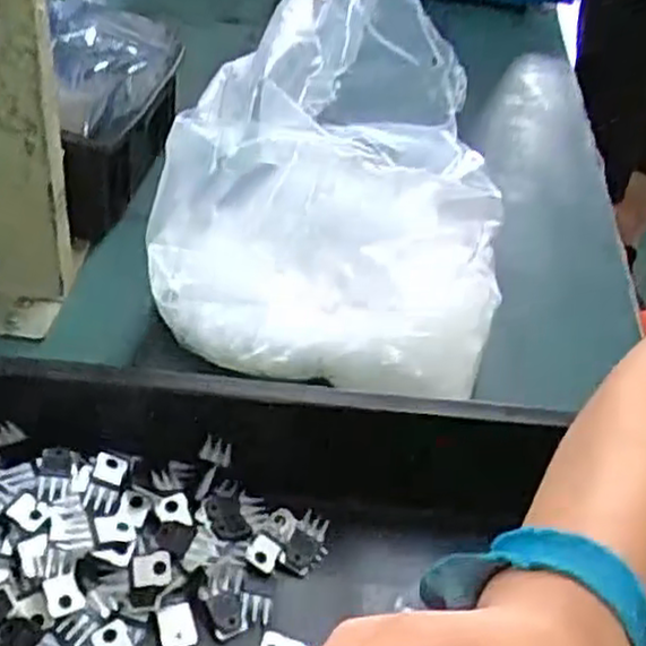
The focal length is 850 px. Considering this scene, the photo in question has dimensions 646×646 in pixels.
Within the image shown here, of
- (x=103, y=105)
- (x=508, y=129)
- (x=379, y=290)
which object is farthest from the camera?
(x=508, y=129)

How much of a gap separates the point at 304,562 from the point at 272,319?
13.4cm

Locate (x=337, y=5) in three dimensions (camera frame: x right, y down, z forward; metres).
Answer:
(0.008, -0.181, 0.485)

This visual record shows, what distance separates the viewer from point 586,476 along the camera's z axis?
0.34 meters

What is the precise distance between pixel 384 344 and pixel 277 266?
8.6 cm

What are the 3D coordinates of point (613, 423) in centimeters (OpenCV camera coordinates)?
(12.3, 4.3, 36.6)

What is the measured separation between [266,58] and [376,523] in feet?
0.83

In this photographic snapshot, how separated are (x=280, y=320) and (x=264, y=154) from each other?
0.12 m

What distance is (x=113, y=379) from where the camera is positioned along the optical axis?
42.3cm

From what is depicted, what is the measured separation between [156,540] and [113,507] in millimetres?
26

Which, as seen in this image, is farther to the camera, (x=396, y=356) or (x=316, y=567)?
(x=396, y=356)

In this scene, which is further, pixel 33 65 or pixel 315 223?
pixel 33 65

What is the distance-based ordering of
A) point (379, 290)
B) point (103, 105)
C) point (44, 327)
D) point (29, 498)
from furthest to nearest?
point (103, 105) > point (44, 327) > point (379, 290) > point (29, 498)

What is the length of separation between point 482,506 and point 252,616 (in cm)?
13.9

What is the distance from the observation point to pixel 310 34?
0.47 meters

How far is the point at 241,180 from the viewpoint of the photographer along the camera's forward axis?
0.41 metres

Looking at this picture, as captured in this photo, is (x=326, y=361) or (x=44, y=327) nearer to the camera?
(x=326, y=361)

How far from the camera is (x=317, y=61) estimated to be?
463mm

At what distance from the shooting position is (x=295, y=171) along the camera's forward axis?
407mm

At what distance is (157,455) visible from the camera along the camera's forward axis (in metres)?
0.45

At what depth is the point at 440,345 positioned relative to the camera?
0.51 m

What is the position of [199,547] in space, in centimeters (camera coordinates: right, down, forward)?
(-5.8, 10.6, 40.3)

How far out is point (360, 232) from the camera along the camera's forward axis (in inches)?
17.62
